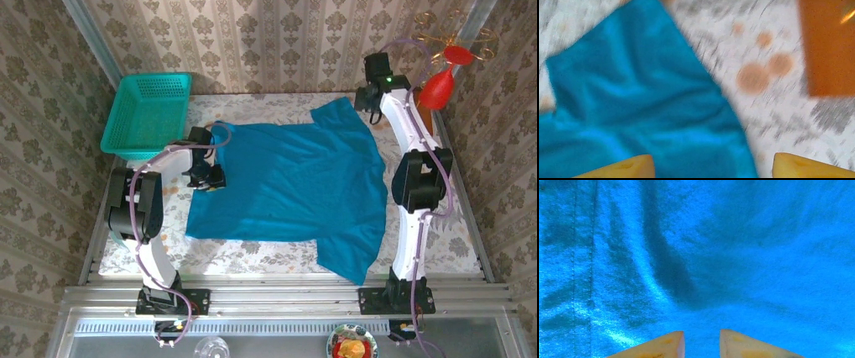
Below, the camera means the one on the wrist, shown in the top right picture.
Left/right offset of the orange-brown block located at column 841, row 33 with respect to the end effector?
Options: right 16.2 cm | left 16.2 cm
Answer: right 16.2 cm
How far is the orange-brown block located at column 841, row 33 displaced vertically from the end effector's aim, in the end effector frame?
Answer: up 1.5 cm
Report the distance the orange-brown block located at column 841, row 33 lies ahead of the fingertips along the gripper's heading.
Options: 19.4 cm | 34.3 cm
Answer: 19.4 cm
